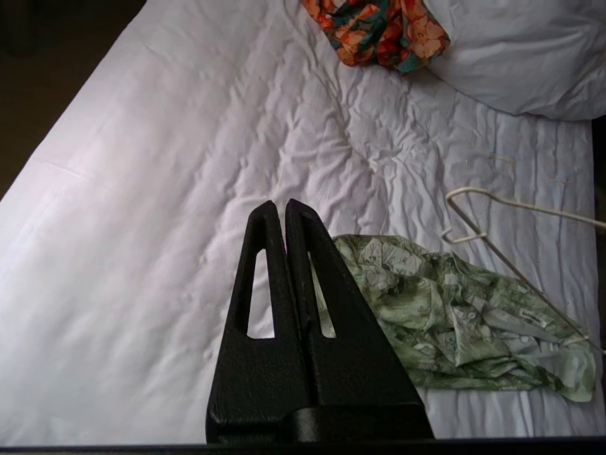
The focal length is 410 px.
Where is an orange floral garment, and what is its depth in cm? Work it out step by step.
Location: (386, 32)
Opposite edges: (327, 36), (447, 36)
Size in pixels = 447 − 327 = 120 px
True size ≈ 26.1 cm
Depth = focal length × true size / size in pixels = 410 × 26.1 / 120 = 89.2 cm
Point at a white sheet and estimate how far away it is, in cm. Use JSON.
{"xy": [221, 119], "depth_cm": 73.9}
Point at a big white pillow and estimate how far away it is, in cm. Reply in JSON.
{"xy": [546, 57], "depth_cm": 90.6}
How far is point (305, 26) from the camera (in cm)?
89.4
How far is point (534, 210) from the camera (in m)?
0.934
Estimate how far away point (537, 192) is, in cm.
96.2
